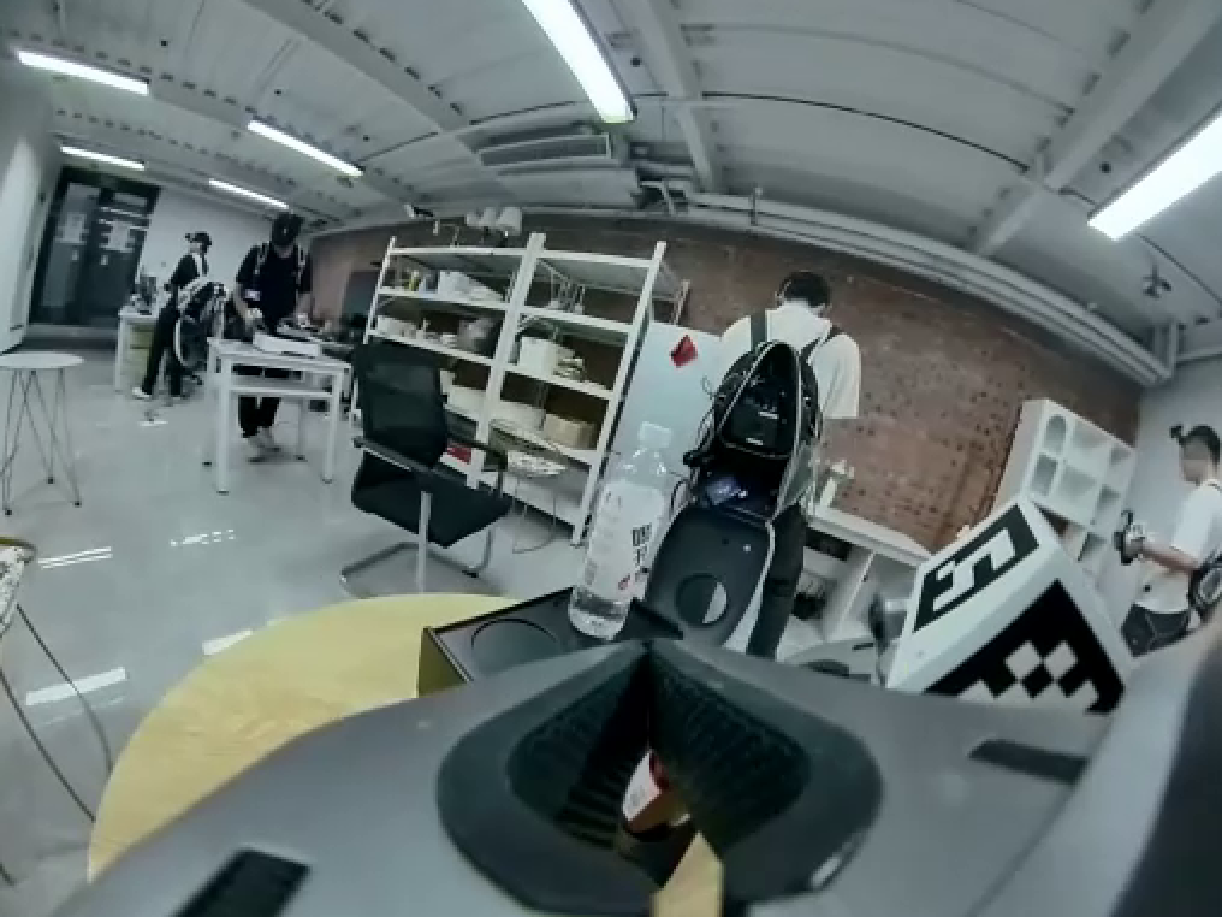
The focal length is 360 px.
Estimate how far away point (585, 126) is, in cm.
177.6
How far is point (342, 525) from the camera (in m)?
1.66
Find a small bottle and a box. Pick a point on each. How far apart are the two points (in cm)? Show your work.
Small bottle: pixel (633, 506), depth: about 32.8 cm
Box: pixel (530, 631), depth: about 33.3 cm
Gap across the image: about 16.4 cm
Depth gap = 33.3 - 32.8 = 0.5 cm
Distance = sqrt(gap across the image^2 + depth gap^2) = sqrt(16.4^2 + 0.5^2) = 16.4 cm
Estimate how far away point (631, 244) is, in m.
2.74
